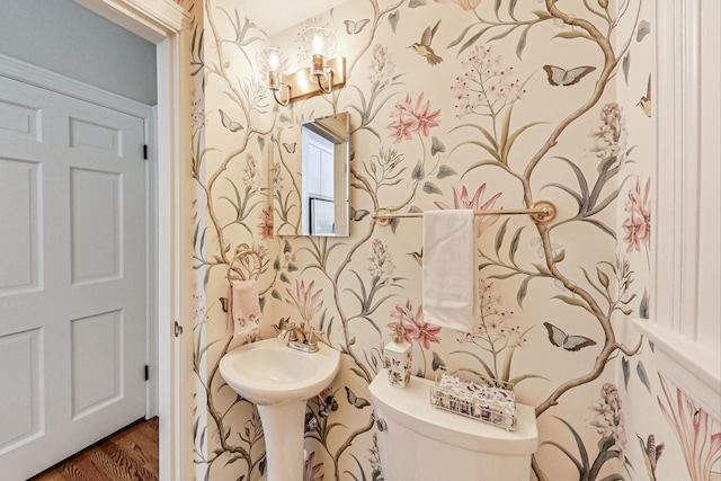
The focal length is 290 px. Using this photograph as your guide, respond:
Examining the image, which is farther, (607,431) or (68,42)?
(68,42)

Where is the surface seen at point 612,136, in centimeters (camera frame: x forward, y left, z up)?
(75, -66, 27)

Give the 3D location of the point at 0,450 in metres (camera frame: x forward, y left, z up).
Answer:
(1.33, 1.67, -0.97)

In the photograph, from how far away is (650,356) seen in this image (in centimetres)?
59

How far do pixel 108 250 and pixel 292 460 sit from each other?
157 centimetres

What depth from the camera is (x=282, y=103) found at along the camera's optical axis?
1.24 meters

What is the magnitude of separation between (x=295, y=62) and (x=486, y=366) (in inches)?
55.7

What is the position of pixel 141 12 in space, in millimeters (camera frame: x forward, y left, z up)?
(958, 731, 759)

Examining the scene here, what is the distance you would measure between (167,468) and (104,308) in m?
1.06

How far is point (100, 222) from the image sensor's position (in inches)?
65.2

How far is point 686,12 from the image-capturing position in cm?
46

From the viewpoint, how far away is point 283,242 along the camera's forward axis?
4.38 ft

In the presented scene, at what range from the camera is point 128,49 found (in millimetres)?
1701

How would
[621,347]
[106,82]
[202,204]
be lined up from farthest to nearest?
[106,82], [202,204], [621,347]

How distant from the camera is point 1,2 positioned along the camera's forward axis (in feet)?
4.33

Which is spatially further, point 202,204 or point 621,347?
point 202,204

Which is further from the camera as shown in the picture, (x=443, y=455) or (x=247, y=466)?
(x=247, y=466)

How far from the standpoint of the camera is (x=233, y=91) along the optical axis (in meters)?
1.16

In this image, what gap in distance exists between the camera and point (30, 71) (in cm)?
138

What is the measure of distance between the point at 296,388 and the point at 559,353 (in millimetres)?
798

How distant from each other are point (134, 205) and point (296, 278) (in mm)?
1297

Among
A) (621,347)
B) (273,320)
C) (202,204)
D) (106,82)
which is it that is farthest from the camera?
(106,82)

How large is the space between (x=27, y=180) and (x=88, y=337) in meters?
0.87
